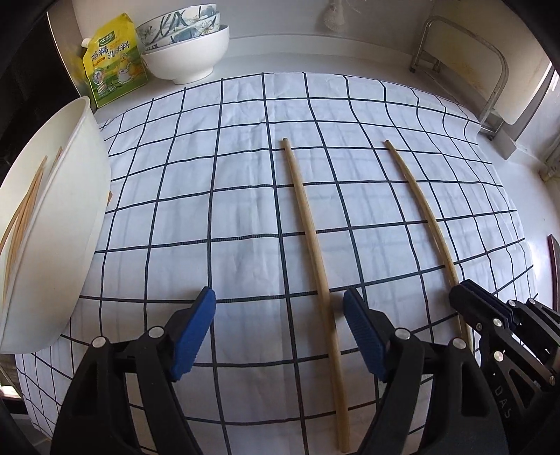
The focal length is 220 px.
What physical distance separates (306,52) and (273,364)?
45.2cm

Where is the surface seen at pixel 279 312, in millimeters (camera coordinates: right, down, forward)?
(0, 44, 117)

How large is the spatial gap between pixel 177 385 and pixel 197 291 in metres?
0.06

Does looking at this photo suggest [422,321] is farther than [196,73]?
No

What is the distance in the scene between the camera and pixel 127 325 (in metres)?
0.11

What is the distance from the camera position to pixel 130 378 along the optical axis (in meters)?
0.09

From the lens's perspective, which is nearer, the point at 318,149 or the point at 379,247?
the point at 379,247

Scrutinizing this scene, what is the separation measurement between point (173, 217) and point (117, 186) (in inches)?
3.47

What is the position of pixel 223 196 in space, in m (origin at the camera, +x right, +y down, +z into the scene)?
(-0.041, -0.028, 0.148)

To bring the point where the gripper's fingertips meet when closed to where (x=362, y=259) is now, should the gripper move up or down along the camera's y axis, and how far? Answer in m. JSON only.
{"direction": "up", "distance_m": 0.019}

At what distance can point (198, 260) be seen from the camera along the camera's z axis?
5.07 inches

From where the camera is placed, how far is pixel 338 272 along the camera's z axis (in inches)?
5.00

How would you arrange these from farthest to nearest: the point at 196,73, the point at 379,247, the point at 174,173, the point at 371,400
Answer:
the point at 196,73 > the point at 174,173 > the point at 379,247 > the point at 371,400

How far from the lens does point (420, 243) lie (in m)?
0.14

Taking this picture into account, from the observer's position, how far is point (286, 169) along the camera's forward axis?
0.16m

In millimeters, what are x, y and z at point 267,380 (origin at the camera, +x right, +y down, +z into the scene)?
(-7, 81, 100)

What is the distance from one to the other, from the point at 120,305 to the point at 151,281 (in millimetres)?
33

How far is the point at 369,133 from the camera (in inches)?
7.18

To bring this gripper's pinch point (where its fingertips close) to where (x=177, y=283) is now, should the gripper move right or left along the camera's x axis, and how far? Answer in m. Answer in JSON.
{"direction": "left", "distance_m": 0.064}

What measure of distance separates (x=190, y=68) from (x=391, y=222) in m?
0.30

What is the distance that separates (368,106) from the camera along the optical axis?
197 mm

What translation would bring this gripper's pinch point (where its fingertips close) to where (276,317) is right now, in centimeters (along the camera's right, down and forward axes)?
(-0.2, 1.2, -1.5)

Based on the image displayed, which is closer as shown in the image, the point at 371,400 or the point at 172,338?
the point at 172,338

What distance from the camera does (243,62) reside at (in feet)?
0.88

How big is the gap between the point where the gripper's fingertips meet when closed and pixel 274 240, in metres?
0.03

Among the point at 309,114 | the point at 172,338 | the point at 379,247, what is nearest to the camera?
the point at 172,338

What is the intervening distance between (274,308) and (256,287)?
0.053 feet
